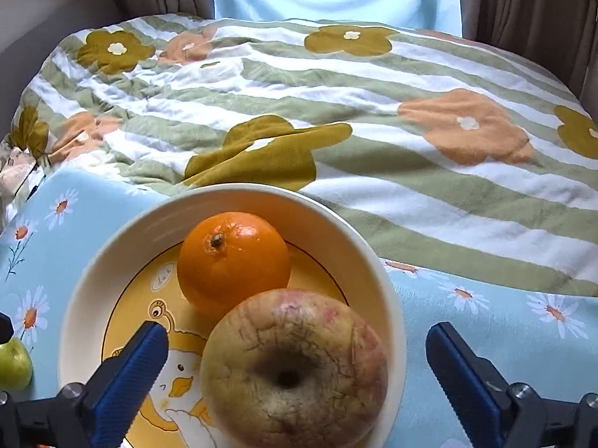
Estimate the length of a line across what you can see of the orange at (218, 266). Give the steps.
Actual size ≈ 5.8 cm
Edge pixels: (180, 287), (280, 235)
Size in the image = √((280 − 180)² + (287 − 235)²) = 113 px
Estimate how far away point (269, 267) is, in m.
0.143
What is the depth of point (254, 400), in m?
0.089
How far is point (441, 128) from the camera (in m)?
0.497
